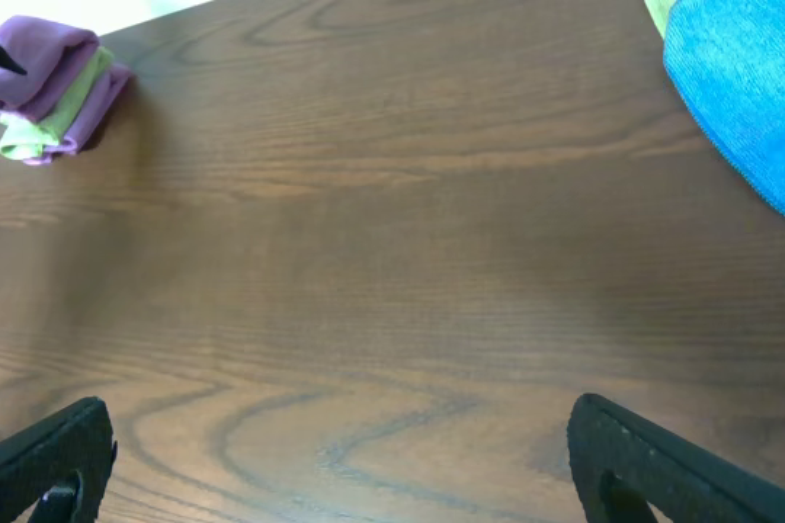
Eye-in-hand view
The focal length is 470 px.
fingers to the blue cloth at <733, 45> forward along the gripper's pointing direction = 295 millimeters
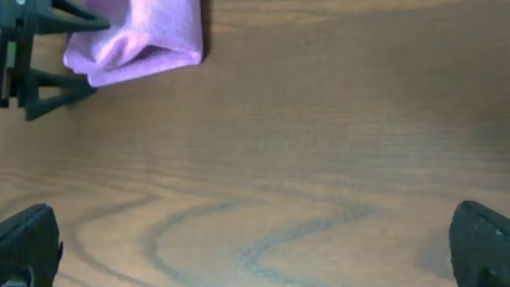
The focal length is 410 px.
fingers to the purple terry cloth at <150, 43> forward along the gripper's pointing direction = 313 millimeters
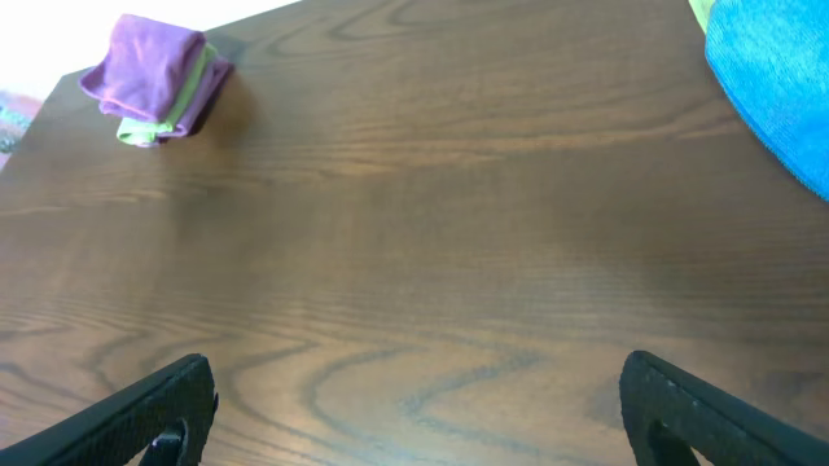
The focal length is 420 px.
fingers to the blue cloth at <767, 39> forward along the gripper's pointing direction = 296 millimeters
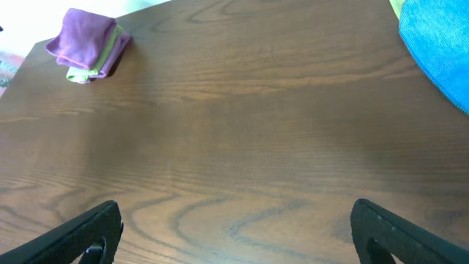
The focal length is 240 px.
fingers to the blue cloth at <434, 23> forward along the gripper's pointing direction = 296 millimeters
